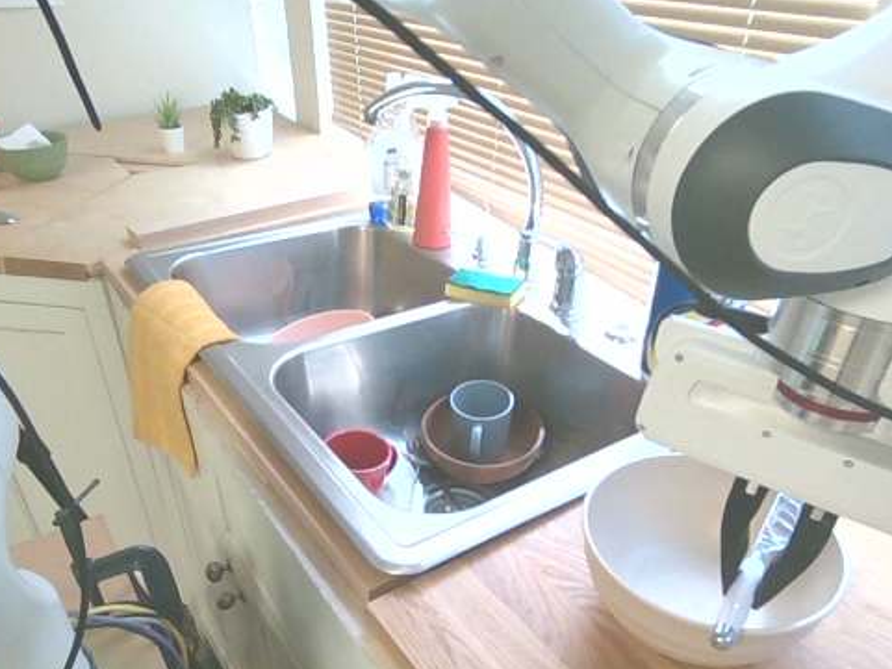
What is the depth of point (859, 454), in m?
0.393
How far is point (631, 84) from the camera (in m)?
0.365
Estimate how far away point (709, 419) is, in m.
0.436
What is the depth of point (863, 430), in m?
0.385
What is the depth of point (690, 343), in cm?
42.5
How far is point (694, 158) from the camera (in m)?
0.291
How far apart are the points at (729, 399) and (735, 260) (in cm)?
14.5
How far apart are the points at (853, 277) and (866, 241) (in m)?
0.016
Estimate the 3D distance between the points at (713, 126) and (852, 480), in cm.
21.9
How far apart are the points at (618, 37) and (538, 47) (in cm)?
4.2
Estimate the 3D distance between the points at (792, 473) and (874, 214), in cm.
17.1
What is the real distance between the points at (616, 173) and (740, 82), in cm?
7.4
